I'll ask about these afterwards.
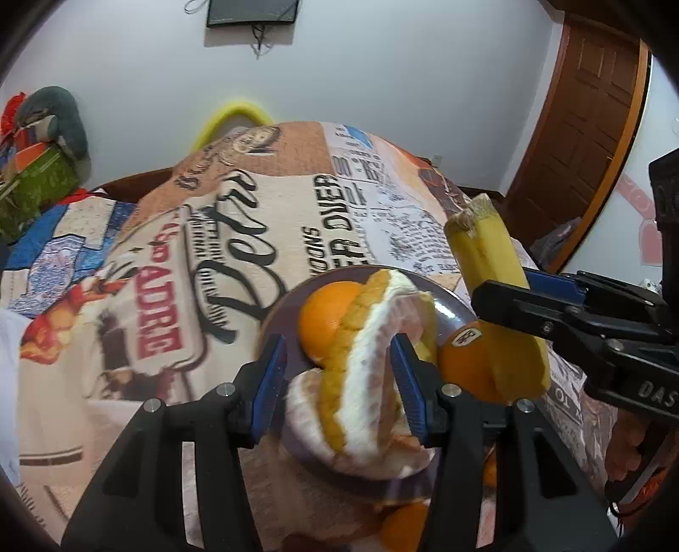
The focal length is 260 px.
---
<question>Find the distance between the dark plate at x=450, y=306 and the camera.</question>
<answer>The camera sees the dark plate at x=450, y=306 at a depth of 0.223m.</answer>
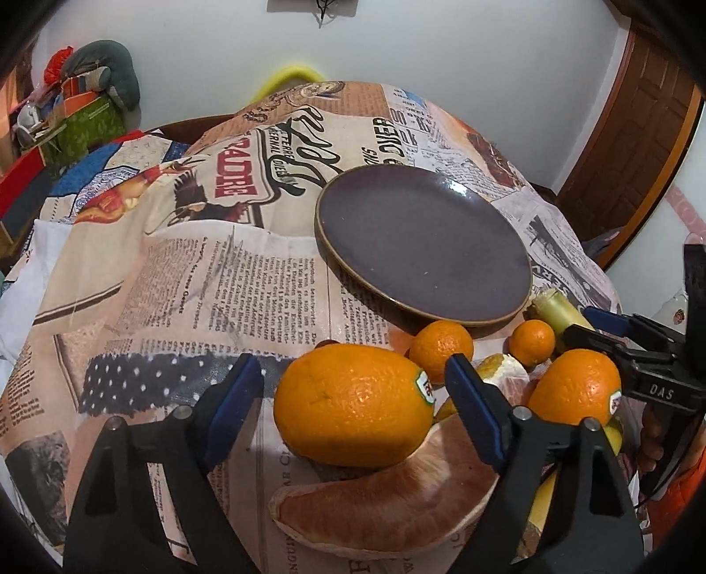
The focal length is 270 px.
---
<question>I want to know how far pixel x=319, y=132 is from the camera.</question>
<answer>Looking through the camera, pixel x=319, y=132 is about 0.362m away.</answer>
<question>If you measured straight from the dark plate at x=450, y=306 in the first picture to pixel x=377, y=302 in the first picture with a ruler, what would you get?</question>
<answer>distance from the dark plate at x=450, y=306 in the first picture to pixel x=377, y=302 in the first picture is roughly 0.118m</answer>
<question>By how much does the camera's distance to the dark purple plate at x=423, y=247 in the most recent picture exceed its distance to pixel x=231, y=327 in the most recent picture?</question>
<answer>Along the optical axis, the dark purple plate at x=423, y=247 in the most recent picture is offset behind pixel x=231, y=327 in the most recent picture by 0.083m.</answer>
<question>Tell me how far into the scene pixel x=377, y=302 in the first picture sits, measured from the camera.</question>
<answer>The camera is separated from pixel x=377, y=302 in the first picture by 0.137m.</answer>
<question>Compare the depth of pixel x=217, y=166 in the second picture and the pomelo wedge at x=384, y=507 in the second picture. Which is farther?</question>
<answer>Ranking pixel x=217, y=166 in the second picture and the pomelo wedge at x=384, y=507 in the second picture by depth, the farther comes out as pixel x=217, y=166 in the second picture.</answer>
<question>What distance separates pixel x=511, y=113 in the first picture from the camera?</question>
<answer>The distance between the lens and pixel x=511, y=113 in the first picture is 1.403m.</answer>
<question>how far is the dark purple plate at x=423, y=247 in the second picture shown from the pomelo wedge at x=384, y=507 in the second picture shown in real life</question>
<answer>The vector from the pomelo wedge at x=384, y=507 in the second picture shown to the dark purple plate at x=423, y=247 in the second picture shown has a length of 0.189m.</answer>
